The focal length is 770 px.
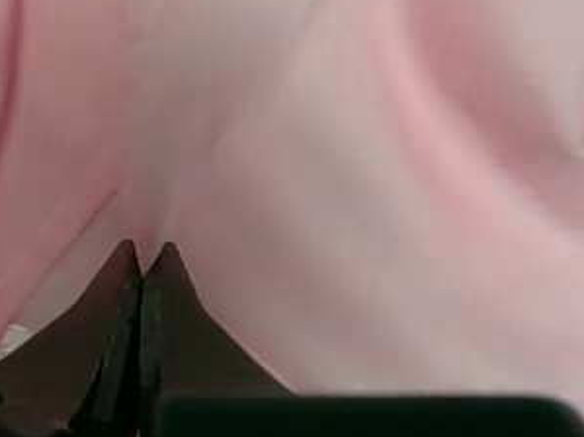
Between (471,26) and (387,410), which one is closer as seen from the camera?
(387,410)

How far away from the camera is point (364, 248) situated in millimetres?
198

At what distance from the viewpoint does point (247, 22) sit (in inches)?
7.09

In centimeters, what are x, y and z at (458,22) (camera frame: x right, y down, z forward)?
(4.0, -4.8, 19.1)

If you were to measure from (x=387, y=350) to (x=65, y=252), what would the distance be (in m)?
0.09

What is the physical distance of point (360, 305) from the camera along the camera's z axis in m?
0.20

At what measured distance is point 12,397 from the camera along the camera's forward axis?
73mm

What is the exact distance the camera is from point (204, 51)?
0.596 ft

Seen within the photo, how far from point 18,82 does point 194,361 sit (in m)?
0.12

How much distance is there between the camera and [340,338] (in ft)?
0.66

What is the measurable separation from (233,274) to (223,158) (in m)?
0.03

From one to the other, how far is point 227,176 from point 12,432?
0.499ft

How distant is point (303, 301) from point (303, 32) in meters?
0.07

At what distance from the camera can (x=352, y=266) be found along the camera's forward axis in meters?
0.20

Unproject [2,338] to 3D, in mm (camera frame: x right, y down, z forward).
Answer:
(-77, 32, 196)

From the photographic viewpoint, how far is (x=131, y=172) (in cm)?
19.2

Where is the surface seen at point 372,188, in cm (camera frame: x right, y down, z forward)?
(1.9, -0.8, 19.5)

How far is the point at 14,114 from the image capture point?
0.19m

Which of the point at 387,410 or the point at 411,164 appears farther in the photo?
the point at 411,164

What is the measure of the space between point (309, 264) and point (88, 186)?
0.06m
